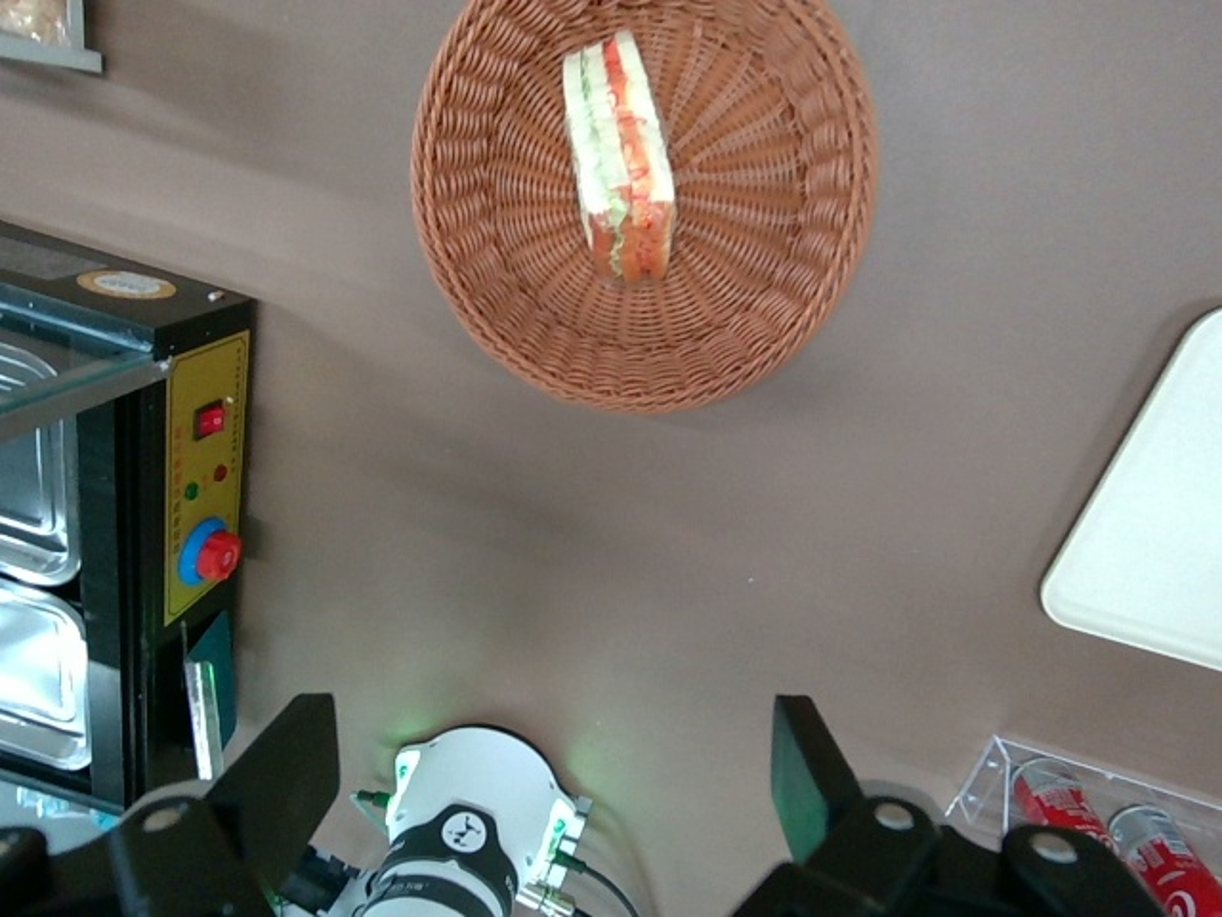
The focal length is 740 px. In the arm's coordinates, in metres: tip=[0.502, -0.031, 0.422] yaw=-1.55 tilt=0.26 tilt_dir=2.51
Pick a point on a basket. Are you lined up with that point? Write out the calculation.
Basket: at (757, 81)
Where the gripper would land: (682, 340)
Offset right in the image ≈ 0.044 m
Offset up in the image ≈ 0.169 m
Image right, in the arm's axes = (cos(yaw), sin(yaw)) = (cos(-1.55), sin(-1.55)) = (0.021, -1.000)
Image up, in the arm's axes = (-sin(yaw), cos(yaw)) = (1.000, 0.021)
Move = offset right × image right + offset up × image up = 0.044 × (0.021, -1.000) + 0.169 × (1.000, 0.021) = (0.170, -0.040) m
New position = tip + move = (0.502, -0.031) + (0.170, -0.040) = (0.672, -0.071) m
Distance to move = √(0.170² + (-0.040)²) = 0.175 m
Lined up (within 0.02 m)? 0.175 ≥ 0.02, so no
